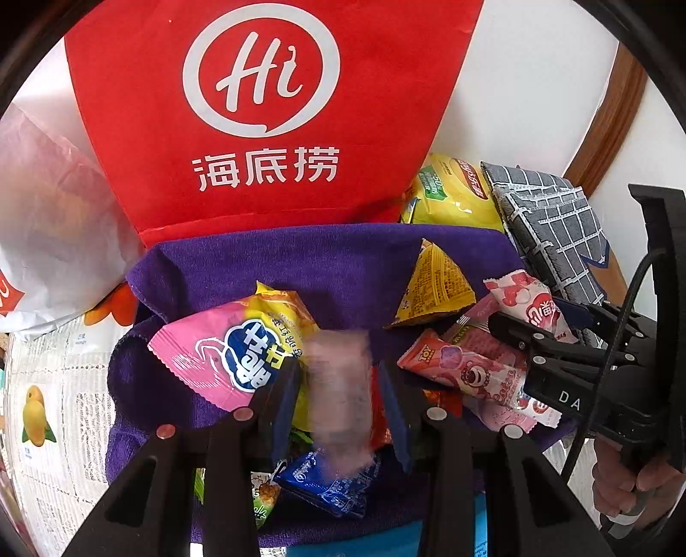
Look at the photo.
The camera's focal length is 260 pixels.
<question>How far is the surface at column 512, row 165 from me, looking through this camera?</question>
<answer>About 32.1 cm.</answer>
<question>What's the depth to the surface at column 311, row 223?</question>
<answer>About 19.7 cm.</answer>
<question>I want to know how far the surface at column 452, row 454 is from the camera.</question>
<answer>About 5.6 cm.</answer>
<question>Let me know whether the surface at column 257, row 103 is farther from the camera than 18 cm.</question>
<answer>No.</answer>
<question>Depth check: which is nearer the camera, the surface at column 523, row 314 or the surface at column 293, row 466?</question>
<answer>The surface at column 293, row 466.</answer>
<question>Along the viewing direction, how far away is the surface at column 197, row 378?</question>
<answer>About 11.0 cm.</answer>
